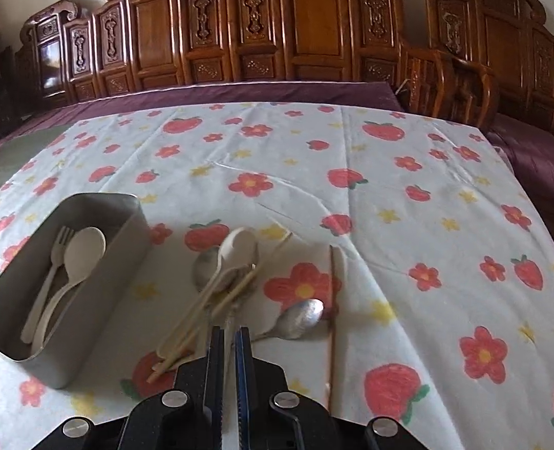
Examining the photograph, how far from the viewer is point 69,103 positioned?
4.515ft

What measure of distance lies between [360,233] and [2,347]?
402mm

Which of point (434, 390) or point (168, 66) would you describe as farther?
point (168, 66)

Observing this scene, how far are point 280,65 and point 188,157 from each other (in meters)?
0.896

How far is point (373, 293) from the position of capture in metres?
0.274

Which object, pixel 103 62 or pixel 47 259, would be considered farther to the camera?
pixel 103 62

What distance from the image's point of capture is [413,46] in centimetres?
84.2

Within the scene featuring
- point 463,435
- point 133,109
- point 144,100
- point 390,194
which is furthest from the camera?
point 144,100

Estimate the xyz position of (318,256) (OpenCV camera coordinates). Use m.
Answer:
(0.041, 0.031, 0.310)

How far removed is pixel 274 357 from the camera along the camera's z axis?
229 mm

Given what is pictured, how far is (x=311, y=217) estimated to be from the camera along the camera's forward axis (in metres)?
0.355

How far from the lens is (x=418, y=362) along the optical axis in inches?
8.66

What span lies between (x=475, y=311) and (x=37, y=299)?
0.443 m

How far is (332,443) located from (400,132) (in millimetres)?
565

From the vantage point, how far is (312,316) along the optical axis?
237 millimetres

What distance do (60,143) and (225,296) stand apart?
0.651m

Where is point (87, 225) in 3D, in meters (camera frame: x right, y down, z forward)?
(-0.236, -0.004, 0.346)

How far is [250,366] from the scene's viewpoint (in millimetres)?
92

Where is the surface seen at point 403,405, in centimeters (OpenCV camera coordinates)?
(10.0, 12.9, 19.4)

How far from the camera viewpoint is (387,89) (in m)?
1.046

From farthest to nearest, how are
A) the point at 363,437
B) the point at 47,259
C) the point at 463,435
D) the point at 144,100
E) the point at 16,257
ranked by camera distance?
the point at 144,100 > the point at 47,259 > the point at 16,257 > the point at 463,435 > the point at 363,437

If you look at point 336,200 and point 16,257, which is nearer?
point 16,257

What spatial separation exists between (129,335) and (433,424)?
26.3 centimetres
